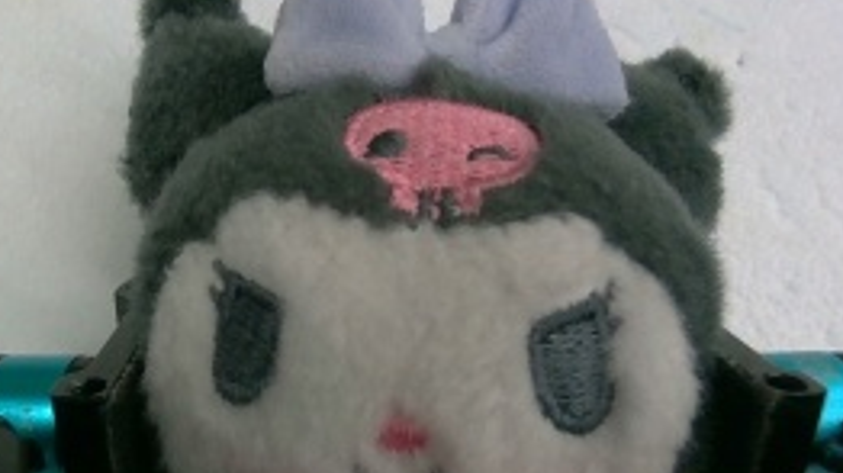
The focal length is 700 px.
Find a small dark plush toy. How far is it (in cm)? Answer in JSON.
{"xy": [426, 281], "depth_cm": 5.6}
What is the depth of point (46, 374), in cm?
7.5
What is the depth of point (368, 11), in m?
0.07
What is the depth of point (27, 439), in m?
0.07
